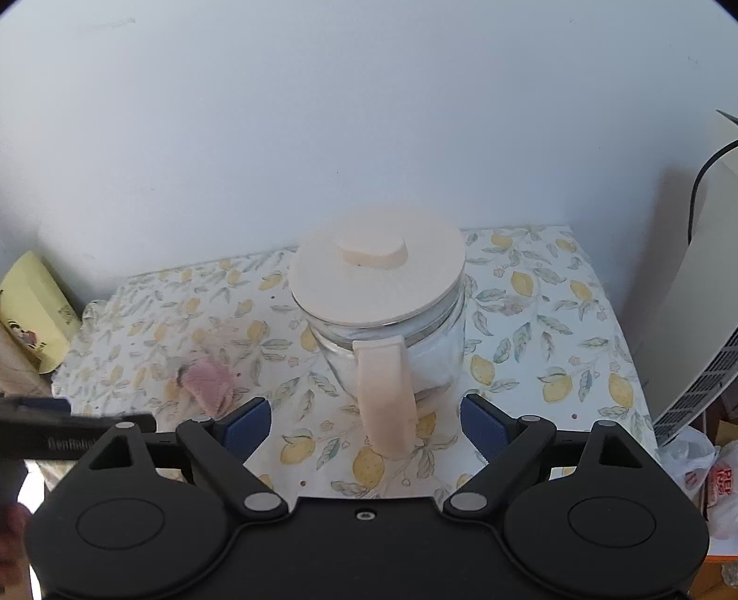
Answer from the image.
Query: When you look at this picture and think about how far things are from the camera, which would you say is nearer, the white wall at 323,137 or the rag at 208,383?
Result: rag
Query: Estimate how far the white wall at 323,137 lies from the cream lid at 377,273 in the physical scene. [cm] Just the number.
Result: 30.8
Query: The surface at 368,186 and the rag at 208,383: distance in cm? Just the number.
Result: 36.3
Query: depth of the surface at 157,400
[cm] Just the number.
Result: 43.1
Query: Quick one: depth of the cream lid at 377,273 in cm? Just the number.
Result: 26.7
